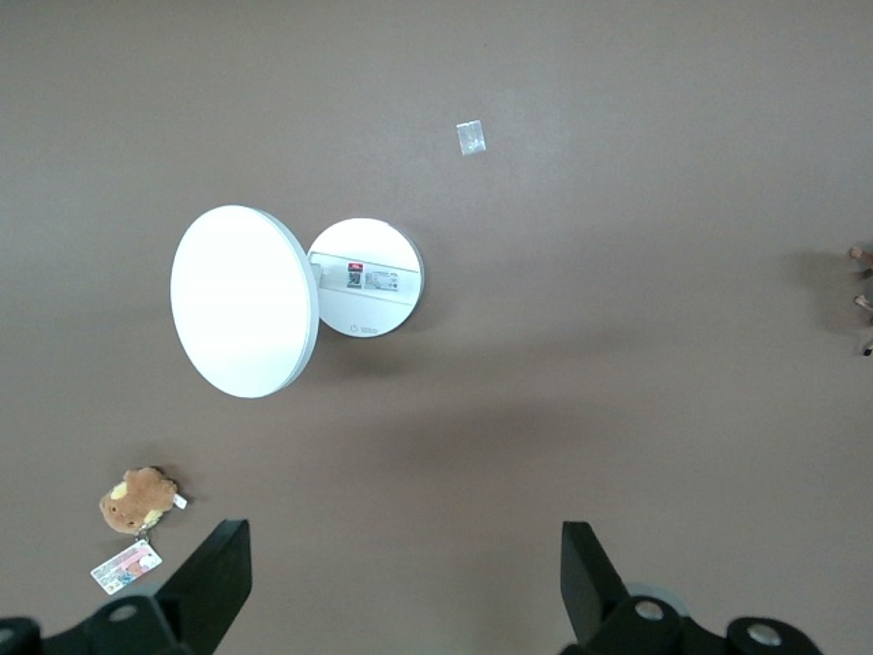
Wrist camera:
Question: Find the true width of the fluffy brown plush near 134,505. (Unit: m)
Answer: 0.08 m

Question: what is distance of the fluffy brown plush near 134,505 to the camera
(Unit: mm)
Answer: 583 mm

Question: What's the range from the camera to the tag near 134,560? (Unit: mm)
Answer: 627 mm

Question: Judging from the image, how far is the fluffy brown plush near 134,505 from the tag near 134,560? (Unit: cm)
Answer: 10 cm

